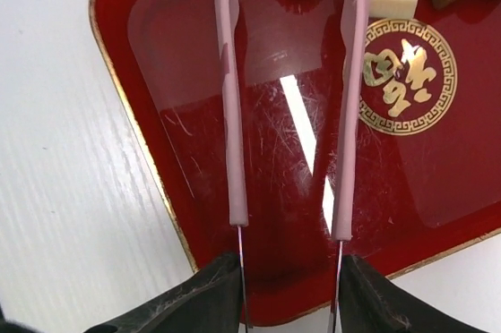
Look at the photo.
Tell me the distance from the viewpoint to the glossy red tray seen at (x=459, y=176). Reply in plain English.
The glossy red tray seen at (x=459, y=176) sits 18.5 centimetres from the camera.
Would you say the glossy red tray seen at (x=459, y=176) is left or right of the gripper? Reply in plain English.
With respect to the fingers, the glossy red tray seen at (x=459, y=176) is located on the right.
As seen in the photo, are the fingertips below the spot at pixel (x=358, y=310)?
No.
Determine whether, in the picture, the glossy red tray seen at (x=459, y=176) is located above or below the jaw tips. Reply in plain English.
The glossy red tray seen at (x=459, y=176) appears above the jaw tips in the picture.
